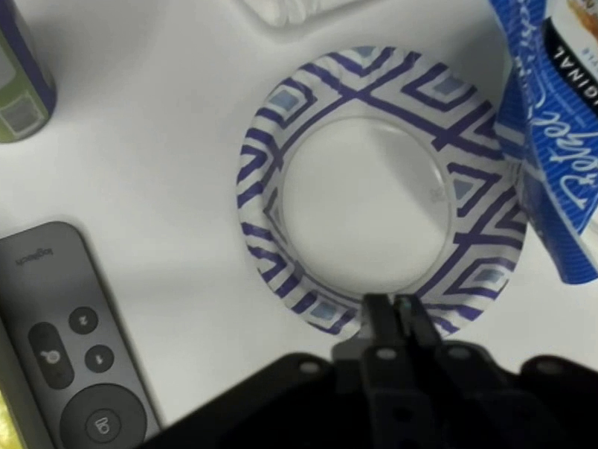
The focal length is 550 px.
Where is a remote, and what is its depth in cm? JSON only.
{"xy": [56, 311], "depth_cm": 25.4}
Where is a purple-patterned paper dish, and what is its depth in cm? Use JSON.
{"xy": [387, 84], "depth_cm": 28.2}
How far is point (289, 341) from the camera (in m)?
0.28
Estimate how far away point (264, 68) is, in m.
0.29
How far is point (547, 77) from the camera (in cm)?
24.7
